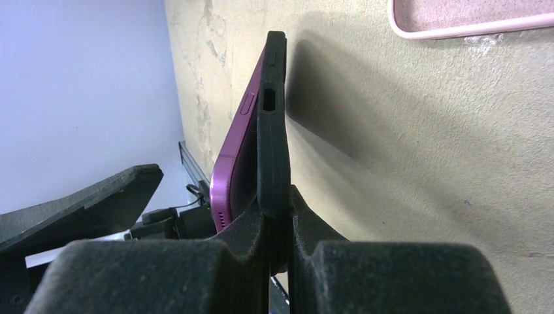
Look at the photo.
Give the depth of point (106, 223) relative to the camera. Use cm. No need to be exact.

16 centimeters

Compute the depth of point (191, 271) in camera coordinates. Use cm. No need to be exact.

3 centimeters

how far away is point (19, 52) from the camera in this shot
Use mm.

515 millimeters

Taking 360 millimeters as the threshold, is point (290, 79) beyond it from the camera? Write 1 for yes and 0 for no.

0

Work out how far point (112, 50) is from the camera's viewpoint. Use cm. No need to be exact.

58 centimeters

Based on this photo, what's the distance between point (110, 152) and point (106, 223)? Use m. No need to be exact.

0.59 meters

